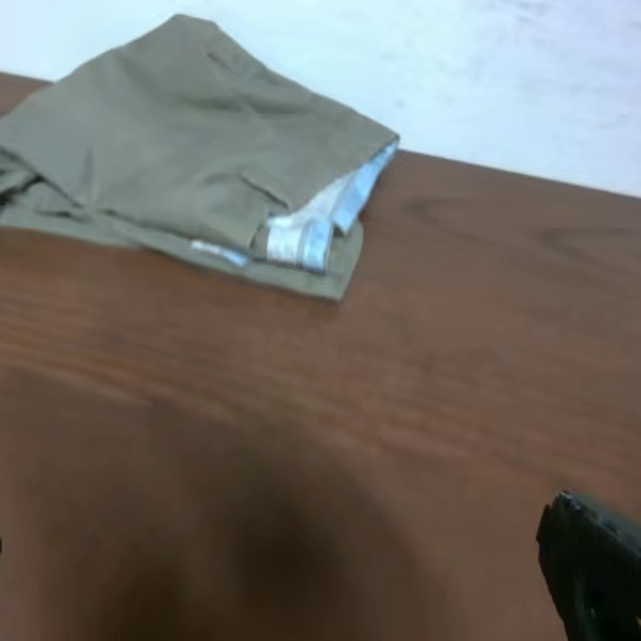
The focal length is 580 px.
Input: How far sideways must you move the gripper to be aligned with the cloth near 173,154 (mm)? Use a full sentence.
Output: The lateral shift required before the jaws line up with the cloth near 173,154 is 74 mm to the left.
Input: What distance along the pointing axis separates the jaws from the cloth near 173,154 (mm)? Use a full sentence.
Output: The forward distance from the fingertips along the gripper's axis to the cloth near 173,154 is 375 mm.
